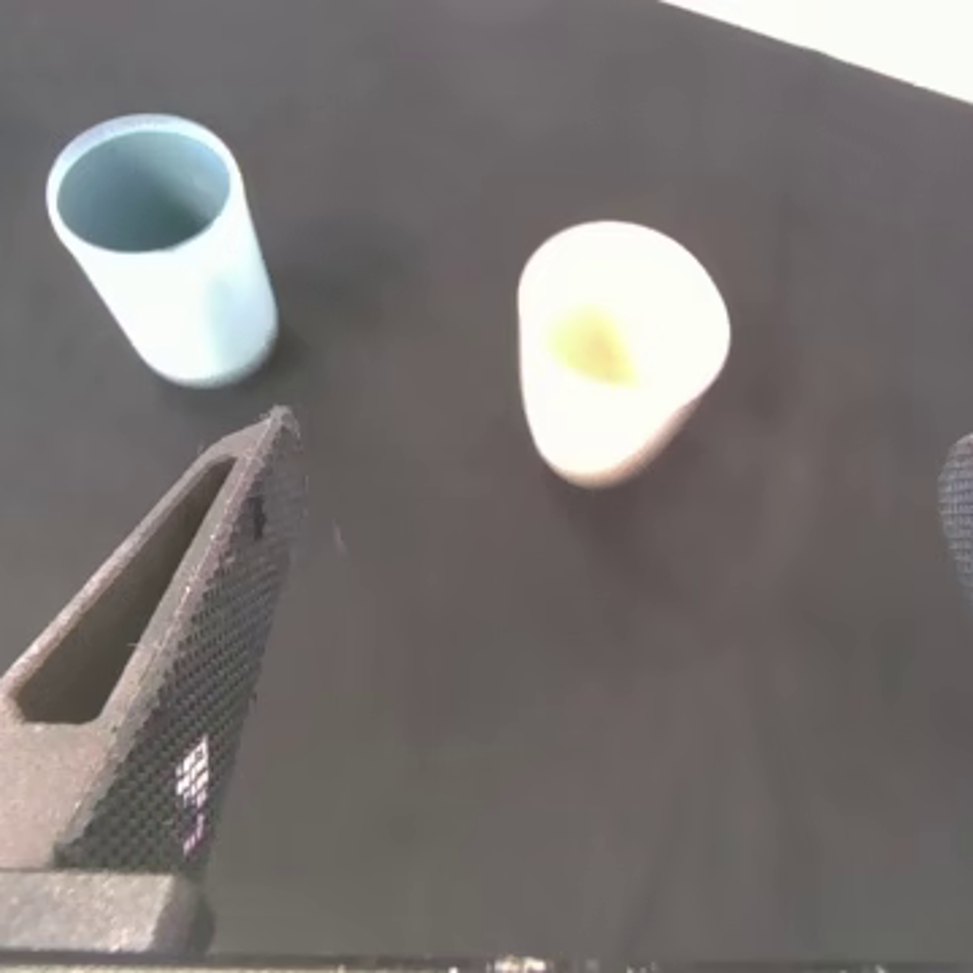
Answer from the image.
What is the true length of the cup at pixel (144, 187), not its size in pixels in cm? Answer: Approximately 11.6cm
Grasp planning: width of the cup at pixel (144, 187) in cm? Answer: Approximately 7.0cm
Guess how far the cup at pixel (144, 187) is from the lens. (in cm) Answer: Approximately 36.7cm
